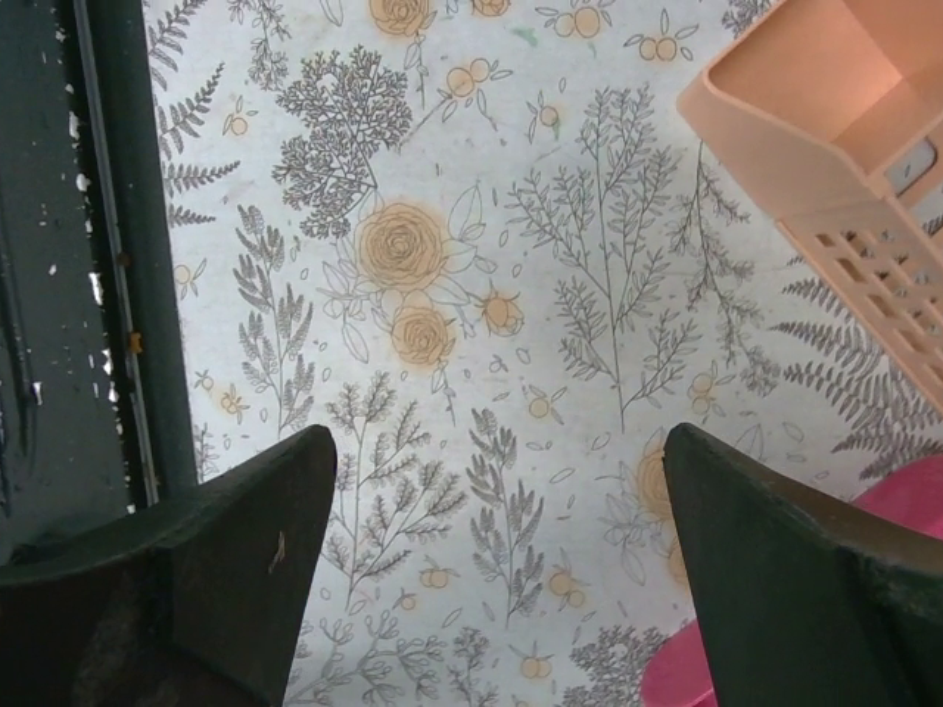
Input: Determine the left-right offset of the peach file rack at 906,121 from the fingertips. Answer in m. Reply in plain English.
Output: Roughly 0.140 meters to the right for the peach file rack.
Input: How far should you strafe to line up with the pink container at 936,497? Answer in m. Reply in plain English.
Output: For the pink container at 936,497: 0.182 meters to the right.
